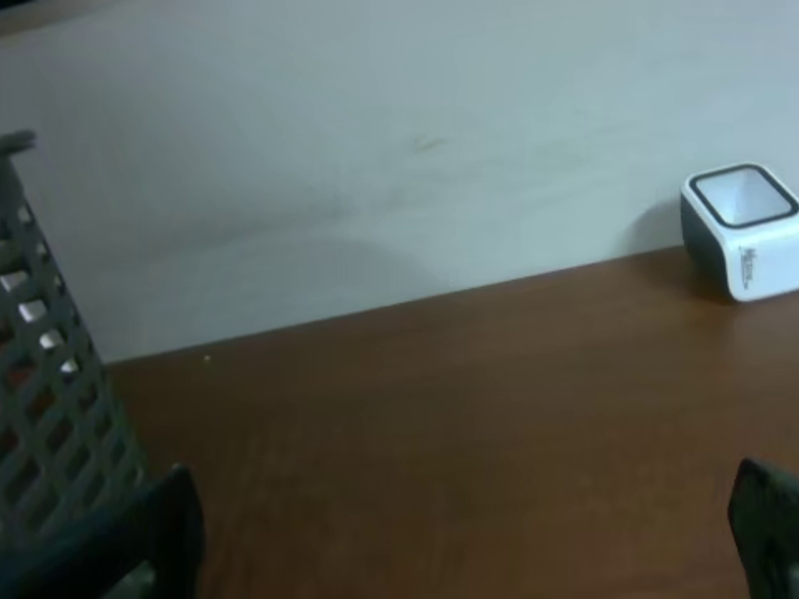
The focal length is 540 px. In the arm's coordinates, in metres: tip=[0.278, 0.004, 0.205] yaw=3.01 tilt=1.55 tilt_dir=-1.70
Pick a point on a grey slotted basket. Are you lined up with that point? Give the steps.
Grey slotted basket: pixel (40, 458)
Spot straight below the gripper: below the image
Gap right in the image ≈ -0.270 m
Gap up in the image ≈ 0.159 m
Image right, in the arm's axes = (cos(yaw), sin(yaw)) = (cos(3.01), sin(3.01)) = (-0.991, 0.131)
Image up, in the arm's axes = (-sin(yaw), cos(yaw)) = (-0.131, -0.991)
Move = gap right × image right + gap up × image up = -0.270 × (-0.991, 0.131) + 0.159 × (-0.131, -0.991) = (0.247, -0.193) m
New position = tip + move = (0.278, 0.004) + (0.247, -0.193) = (0.525, -0.189) m
Distance to move = √(0.247² + (-0.193)²) = 0.313 m
Lined up (within 0.02 m)? 0.313 ≥ 0.02, so no
